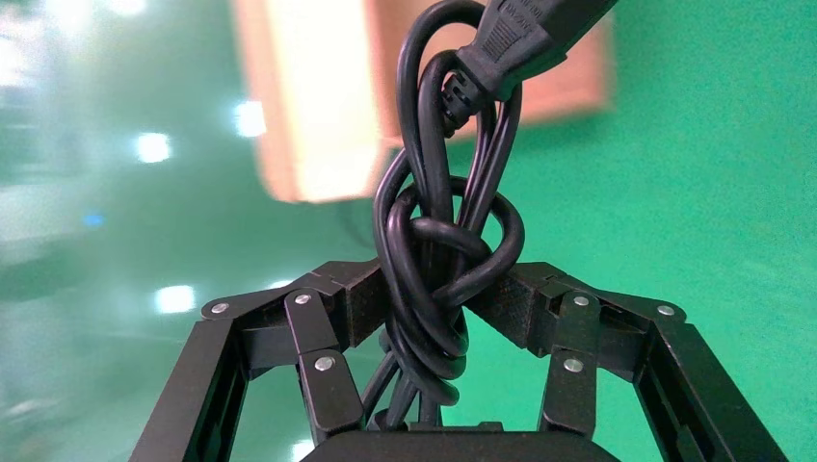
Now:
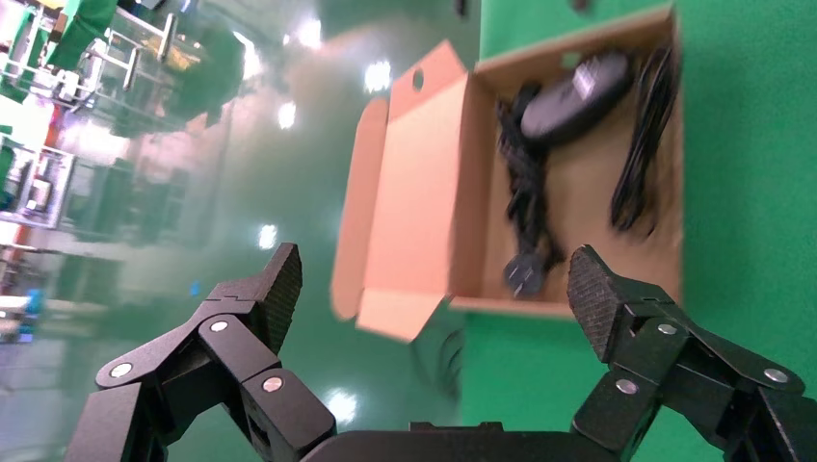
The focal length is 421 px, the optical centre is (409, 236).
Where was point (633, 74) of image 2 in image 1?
out of view
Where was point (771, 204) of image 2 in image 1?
out of view
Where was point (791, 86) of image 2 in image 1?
out of view
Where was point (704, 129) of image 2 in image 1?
out of view
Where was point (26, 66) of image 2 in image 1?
out of view
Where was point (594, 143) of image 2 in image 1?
out of view
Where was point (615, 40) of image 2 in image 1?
out of view
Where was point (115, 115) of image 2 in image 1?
out of view
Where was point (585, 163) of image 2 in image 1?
out of view
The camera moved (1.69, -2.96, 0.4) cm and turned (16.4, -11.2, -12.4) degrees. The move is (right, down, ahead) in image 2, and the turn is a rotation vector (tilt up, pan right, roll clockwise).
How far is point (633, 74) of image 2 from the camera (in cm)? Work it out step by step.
In image 1: out of view, so can't triangulate
Estimated depth ≈ 31.8 cm
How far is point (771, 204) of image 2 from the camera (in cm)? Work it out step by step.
In image 1: out of view, so can't triangulate
Estimated depth ≈ 28.7 cm
